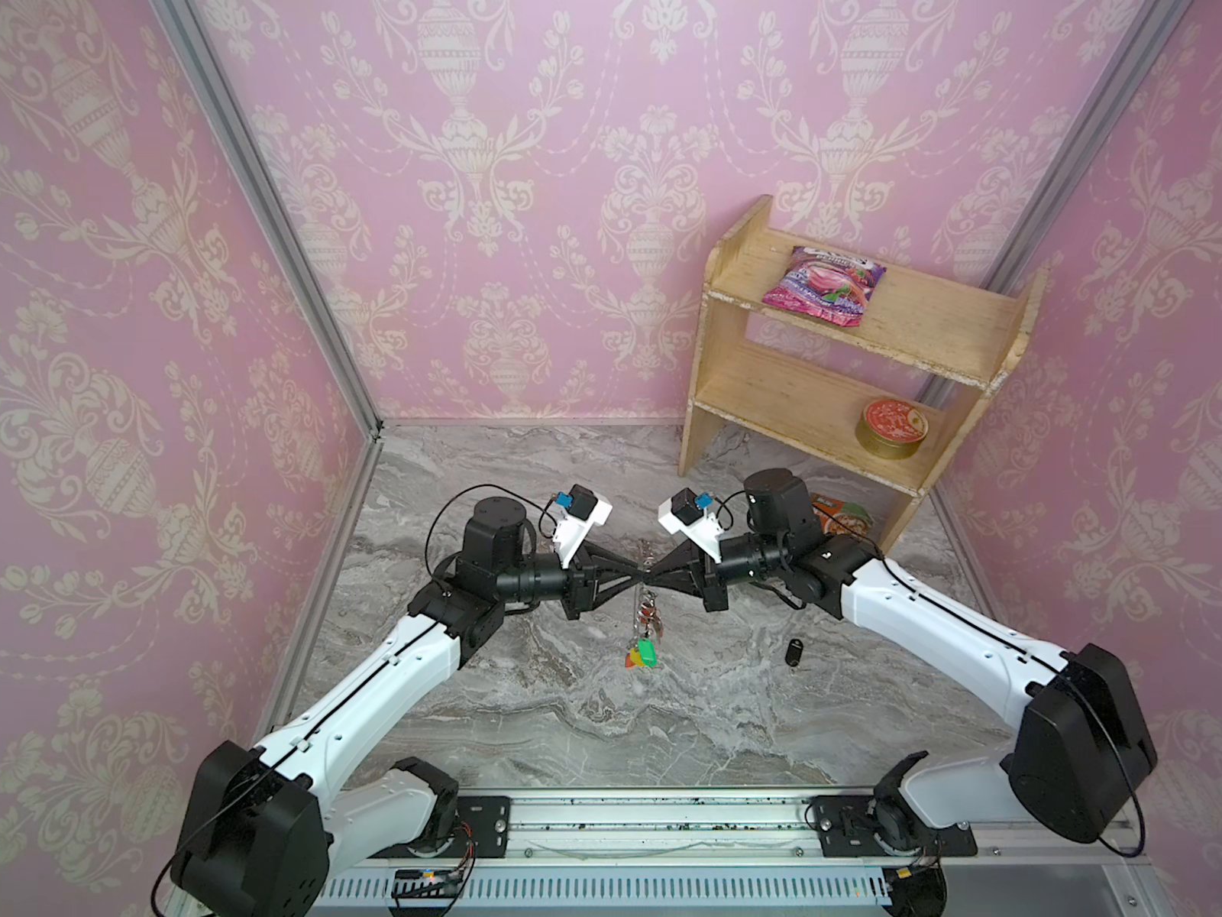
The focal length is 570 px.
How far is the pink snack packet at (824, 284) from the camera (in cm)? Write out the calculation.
True size ≈ 12.4 cm
Endpoints: (780, 272), (869, 297)
Size in pixels = √((869 - 780)² + (297 - 272)²) = 92 px
Distance = focal length · true size / size in pixels = 570 · 12.4 / 92 = 76.8 cm
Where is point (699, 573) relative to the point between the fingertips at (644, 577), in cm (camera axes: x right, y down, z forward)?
6.5, -1.3, -4.4
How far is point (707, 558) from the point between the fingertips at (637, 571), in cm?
9.9
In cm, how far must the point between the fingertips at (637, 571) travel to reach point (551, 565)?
12.0
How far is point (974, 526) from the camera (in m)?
1.08
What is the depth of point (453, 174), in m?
0.88
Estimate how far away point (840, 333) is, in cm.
74.8
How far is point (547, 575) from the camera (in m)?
0.66
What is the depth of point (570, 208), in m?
0.92
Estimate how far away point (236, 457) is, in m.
0.84
